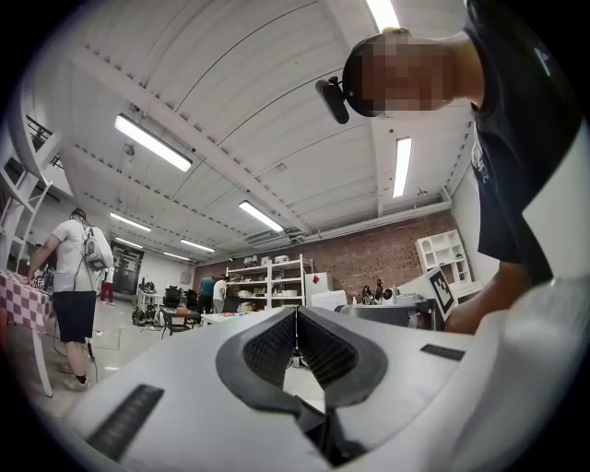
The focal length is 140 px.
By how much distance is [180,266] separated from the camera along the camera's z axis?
5.17 meters

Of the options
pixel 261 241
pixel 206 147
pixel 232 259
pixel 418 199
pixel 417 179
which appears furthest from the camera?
pixel 232 259

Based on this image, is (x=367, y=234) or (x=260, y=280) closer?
(x=367, y=234)

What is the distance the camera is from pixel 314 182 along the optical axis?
97.71 inches

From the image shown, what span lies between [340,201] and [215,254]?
17.905 feet

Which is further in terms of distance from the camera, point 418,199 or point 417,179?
point 418,199

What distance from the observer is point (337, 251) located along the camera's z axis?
3.74 m

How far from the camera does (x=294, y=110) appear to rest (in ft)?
4.35

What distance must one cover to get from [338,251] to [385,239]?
128.4 cm

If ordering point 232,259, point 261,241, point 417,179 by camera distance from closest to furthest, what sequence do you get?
point 417,179 < point 261,241 < point 232,259

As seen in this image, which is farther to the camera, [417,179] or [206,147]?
[417,179]

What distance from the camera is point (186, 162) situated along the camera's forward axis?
1.45 metres

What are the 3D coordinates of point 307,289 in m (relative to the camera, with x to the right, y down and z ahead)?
(0.259, 1.262, 3.140)

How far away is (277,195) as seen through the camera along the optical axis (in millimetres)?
2812

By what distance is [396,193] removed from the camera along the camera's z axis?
85.58 inches

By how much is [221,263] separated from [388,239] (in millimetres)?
6043

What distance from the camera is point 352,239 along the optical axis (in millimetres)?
3645

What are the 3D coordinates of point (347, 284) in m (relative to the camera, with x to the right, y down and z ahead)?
(1.293, 1.251, 3.325)

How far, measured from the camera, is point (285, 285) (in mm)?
4048

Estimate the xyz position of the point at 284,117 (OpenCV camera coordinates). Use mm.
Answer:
(-149, -1462, 1410)

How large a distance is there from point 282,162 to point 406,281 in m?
3.62

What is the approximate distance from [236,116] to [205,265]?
20.703 feet

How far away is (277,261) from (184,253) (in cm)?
454.2
